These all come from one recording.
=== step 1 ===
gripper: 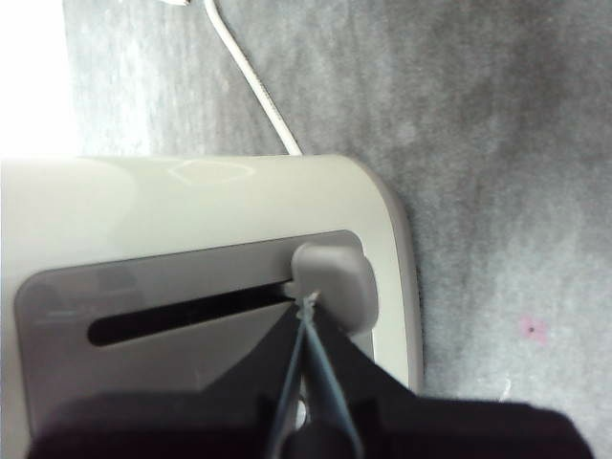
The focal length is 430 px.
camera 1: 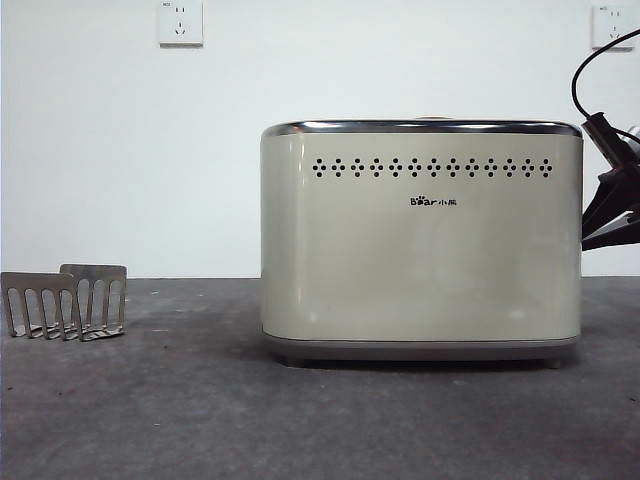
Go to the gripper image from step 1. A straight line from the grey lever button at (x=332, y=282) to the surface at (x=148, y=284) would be 5.5cm long.
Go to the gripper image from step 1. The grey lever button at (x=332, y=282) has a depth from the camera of 14.0cm.
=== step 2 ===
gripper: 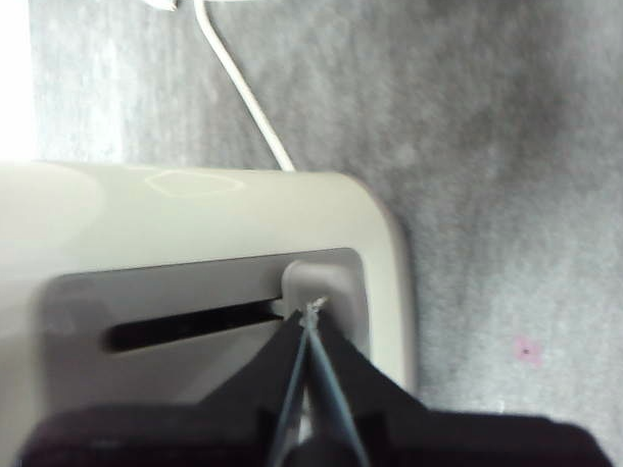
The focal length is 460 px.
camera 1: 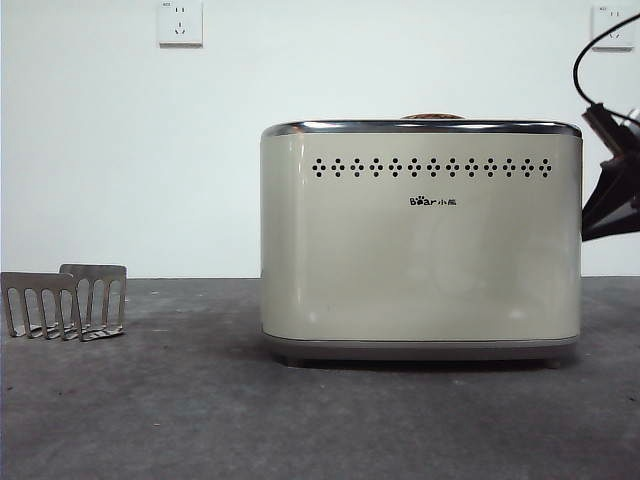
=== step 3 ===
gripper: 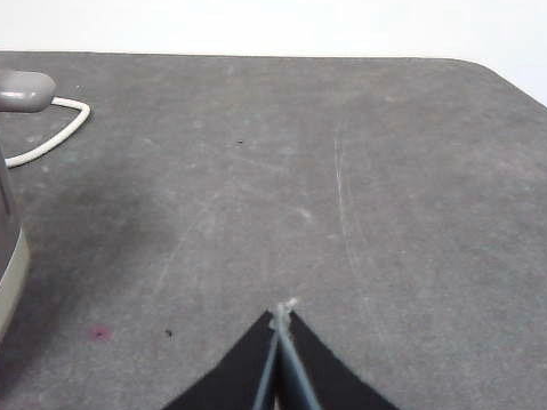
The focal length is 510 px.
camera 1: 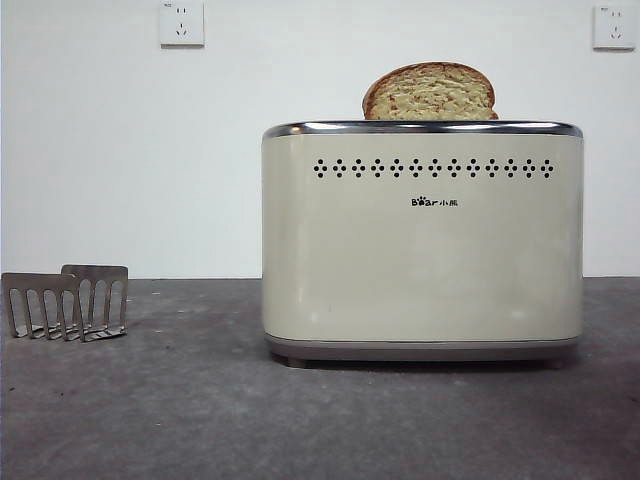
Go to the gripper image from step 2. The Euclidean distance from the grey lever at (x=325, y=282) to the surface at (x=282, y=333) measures 4.7cm.
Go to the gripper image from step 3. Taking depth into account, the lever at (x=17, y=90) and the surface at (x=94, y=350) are 13.5cm apart.
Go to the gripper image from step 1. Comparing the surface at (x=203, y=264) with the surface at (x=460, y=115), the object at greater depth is the surface at (x=460, y=115).
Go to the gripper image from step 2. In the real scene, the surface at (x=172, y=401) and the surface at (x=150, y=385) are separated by 0.8cm, point to point.
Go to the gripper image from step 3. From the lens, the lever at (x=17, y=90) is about 22.8cm away.
